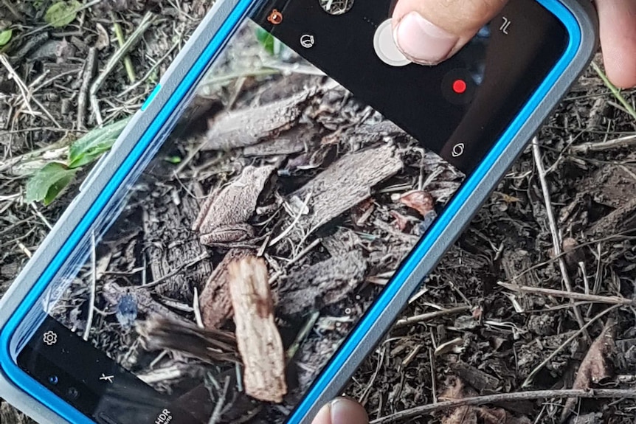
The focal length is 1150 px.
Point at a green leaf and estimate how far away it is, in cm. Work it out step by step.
Position in the image: (94, 143)
Endpoints: (68, 163), (130, 117)
Span in the image = sqrt((130 - 68)**2 + (163 - 117)**2) = 77 px
Actual span ~ 3.0 cm
Depth = focal length * actual span / span in the image = 1150 * 3.0 / 77 = 44.8 cm
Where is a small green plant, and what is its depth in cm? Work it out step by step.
Position in the image: (74, 163)
Endpoints: (25, 200), (129, 117)
Span in the image = sqrt((129 - 25)**2 + (200 - 117)**2) = 133 px
Actual span ~ 5.1 cm
Depth = focal length * actual span / span in the image = 1150 * 5.1 / 133 = 44.1 cm
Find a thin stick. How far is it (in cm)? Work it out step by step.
Position in the image: (555, 231)
Endpoints: (532, 139), (588, 340)
Span in the image = sqrt((588 - 532)**2 + (340 - 139)**2) = 209 px
Actual span ~ 8.3 cm
Depth = focal length * actual span / span in the image = 1150 * 8.3 / 209 = 45.7 cm
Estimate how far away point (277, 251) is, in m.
0.391
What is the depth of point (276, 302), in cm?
39.3
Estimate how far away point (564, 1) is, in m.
0.376
